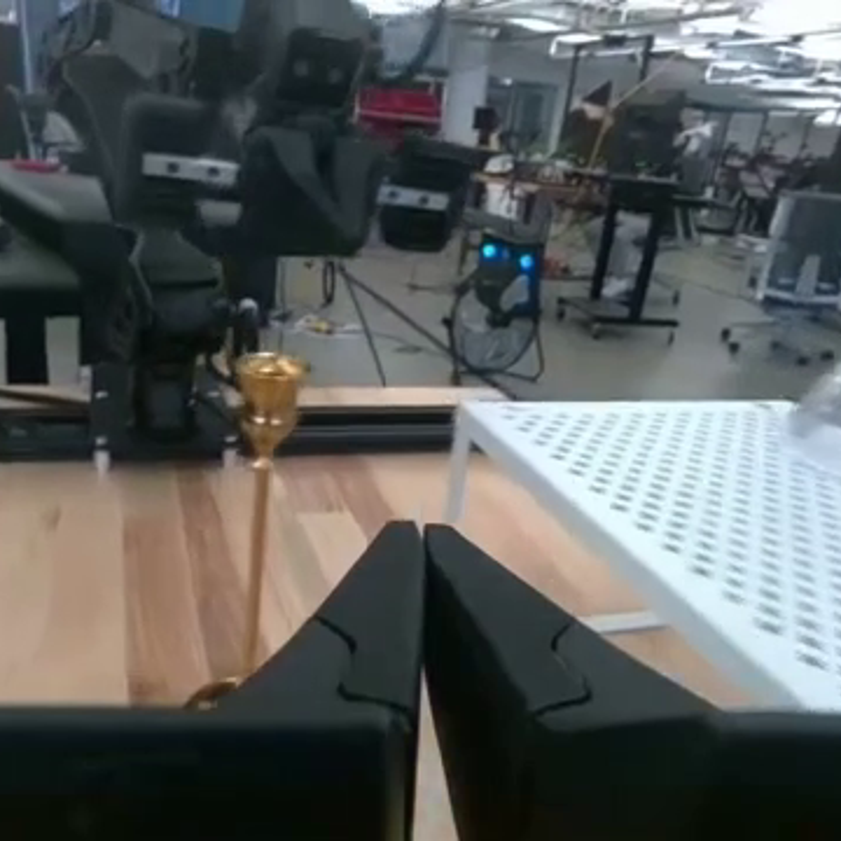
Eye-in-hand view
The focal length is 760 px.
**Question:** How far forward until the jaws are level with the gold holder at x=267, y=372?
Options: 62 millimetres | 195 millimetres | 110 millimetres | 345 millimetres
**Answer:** 195 millimetres

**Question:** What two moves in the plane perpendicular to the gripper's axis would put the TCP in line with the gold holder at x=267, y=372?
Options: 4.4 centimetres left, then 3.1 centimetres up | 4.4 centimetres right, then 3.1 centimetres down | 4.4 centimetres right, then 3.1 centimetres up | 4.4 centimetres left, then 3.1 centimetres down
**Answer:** 4.4 centimetres left, then 3.1 centimetres down

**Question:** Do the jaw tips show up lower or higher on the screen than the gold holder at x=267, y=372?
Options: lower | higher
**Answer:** lower

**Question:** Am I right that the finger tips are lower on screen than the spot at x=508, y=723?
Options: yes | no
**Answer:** no

